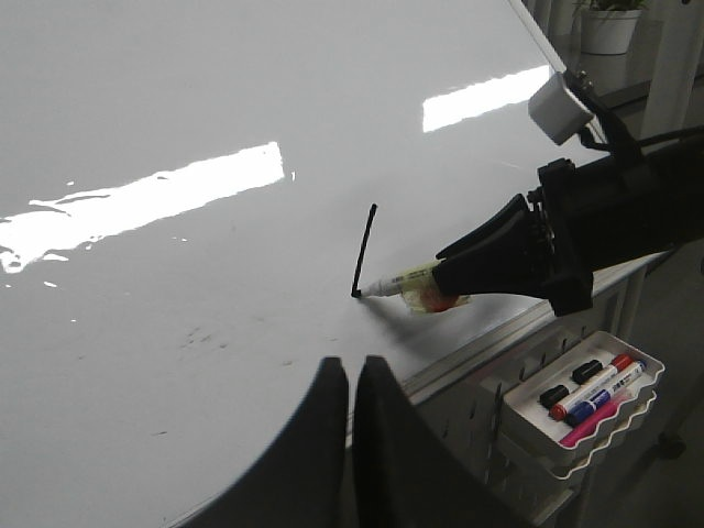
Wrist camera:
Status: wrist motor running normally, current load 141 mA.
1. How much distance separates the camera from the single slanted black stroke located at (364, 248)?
approx. 16.4in
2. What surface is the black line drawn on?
a whiteboard
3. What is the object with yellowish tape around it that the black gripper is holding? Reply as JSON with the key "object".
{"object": "marker"}
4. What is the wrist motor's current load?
141 mA
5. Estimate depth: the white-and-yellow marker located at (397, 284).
approx. 14.9in
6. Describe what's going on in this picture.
A black robot gripper holds a taped marker against a whiteboard at the end of a short black line, with a small white tray of pens attached below the board's edge.
